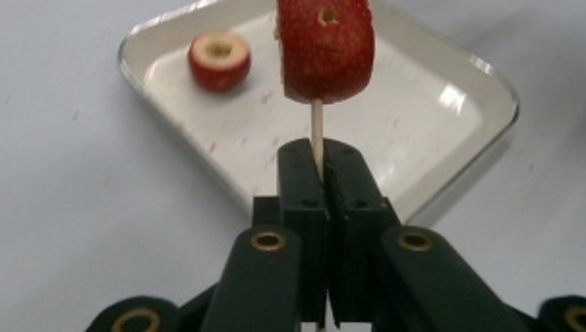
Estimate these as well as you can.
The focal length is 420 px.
dist the surface at (87, 163) to the surface at (470, 70)? Round it.
They're about 8 inches apart.
From this vantage point, how far off is the surface at (470, 70)? Round it.
Somewhere near 9 inches.
Under 3 inches from the camera, the surface at (146, 83)? Write 1 for yes and 0 for no.
0
Which lies at a shorter distance from the camera: the surface at (356, 203) or the surface at (87, 163)?
The surface at (356, 203), it seems.
From the camera, how far is the surface at (211, 56)? Round it.
Roughly 7 inches.
